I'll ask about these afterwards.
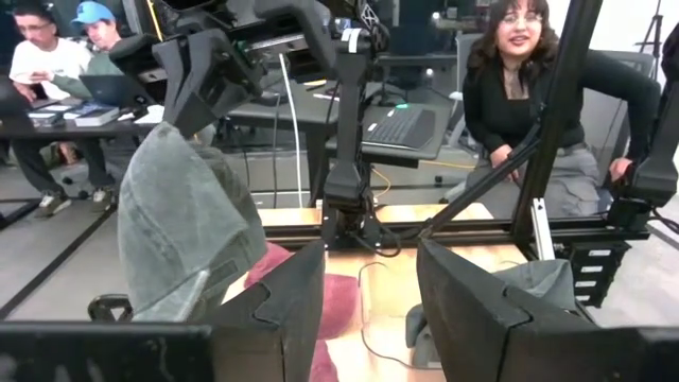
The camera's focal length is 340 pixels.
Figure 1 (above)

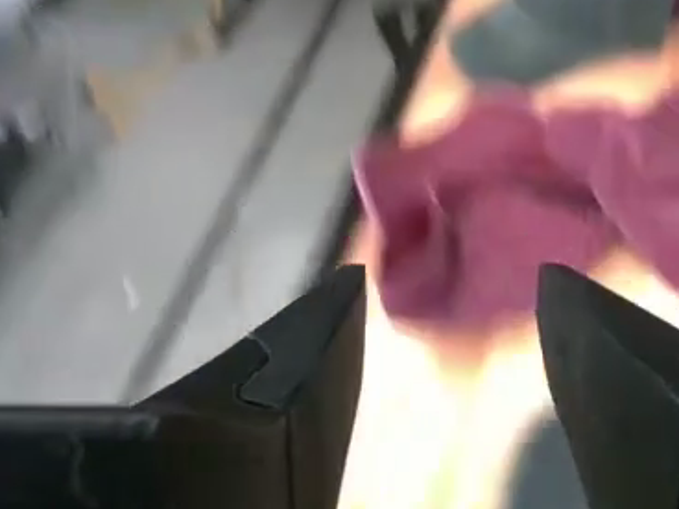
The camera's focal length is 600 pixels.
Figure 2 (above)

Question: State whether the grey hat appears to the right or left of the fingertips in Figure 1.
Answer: left

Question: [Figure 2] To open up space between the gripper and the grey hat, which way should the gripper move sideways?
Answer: left

